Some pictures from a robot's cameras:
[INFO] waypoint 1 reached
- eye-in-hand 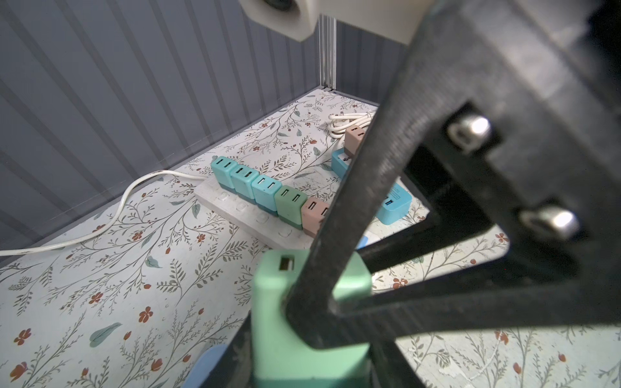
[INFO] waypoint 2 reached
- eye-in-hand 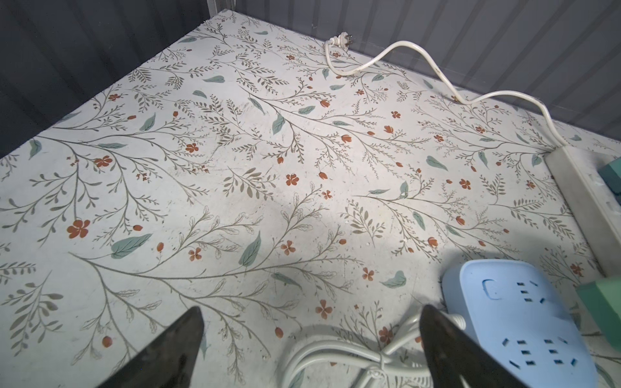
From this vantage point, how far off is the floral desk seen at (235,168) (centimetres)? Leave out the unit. 26.1
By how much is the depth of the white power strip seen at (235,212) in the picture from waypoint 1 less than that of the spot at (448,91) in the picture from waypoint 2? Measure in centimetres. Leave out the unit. 8.7
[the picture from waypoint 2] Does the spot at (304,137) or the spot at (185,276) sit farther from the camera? spot at (304,137)
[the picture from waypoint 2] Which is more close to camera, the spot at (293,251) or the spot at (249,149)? spot at (293,251)
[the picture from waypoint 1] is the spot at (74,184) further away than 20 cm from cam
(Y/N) Y.
